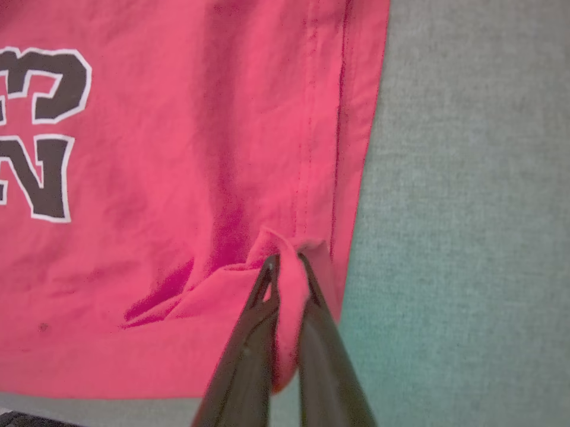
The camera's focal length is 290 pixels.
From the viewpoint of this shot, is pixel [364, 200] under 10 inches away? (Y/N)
Y.

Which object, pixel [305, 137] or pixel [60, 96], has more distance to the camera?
Pixel [60, 96].

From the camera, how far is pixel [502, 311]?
Around 4.8 inches.

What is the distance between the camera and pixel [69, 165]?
Around 6.0 inches.

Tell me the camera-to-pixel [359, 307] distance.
Around 5.3 inches.

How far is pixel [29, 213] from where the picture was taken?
Around 6.2 inches.

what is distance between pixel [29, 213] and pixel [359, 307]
Around 7.3 inches.

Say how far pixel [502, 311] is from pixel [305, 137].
Around 4.5 inches.

